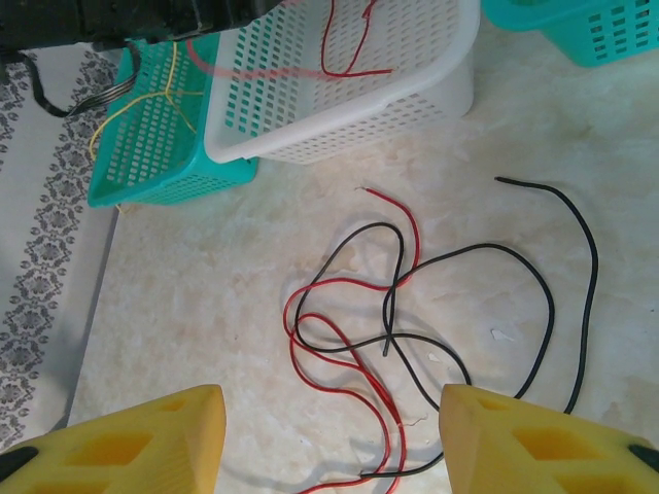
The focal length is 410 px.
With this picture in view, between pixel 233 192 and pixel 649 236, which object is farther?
pixel 233 192

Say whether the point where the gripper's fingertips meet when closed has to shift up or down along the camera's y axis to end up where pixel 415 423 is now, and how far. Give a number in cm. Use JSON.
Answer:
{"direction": "down", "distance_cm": 9.3}

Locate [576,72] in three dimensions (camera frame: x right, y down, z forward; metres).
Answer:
(0.181, -0.132, 0.295)

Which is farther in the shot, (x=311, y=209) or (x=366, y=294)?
(x=311, y=209)

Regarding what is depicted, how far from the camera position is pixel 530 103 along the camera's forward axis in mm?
310

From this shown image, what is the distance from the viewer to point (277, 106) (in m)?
0.442

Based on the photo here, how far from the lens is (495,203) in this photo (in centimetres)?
30.7

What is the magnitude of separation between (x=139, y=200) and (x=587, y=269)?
492 millimetres

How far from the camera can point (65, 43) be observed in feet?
0.753

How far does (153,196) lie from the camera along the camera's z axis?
510mm

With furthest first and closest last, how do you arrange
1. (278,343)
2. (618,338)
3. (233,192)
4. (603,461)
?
(233,192) > (278,343) > (618,338) > (603,461)

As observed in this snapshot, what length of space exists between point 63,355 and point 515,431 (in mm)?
833

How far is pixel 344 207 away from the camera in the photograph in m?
0.400

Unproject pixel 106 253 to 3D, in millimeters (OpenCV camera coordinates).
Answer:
(-434, 5, 783)

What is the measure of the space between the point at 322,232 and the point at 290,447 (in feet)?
0.669

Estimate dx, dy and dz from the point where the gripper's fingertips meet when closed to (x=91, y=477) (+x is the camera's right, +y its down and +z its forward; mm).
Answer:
(-35, -3, -36)

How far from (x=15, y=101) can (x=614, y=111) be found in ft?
2.784

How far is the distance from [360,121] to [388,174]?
0.067m

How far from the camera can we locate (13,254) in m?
0.666

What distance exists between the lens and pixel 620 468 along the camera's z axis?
58 mm

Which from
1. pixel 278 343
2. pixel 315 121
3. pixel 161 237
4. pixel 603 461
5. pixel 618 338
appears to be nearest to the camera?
pixel 603 461

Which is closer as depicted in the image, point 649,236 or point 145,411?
point 145,411

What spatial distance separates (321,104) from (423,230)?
201 millimetres

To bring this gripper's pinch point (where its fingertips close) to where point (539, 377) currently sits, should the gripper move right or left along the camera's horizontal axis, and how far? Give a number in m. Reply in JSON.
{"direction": "right", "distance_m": 0.135}

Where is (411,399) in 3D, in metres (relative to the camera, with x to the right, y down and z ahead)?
(0.062, 0.114, 0.309)

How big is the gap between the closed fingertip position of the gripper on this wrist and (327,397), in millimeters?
278

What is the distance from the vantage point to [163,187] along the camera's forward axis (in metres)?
0.473
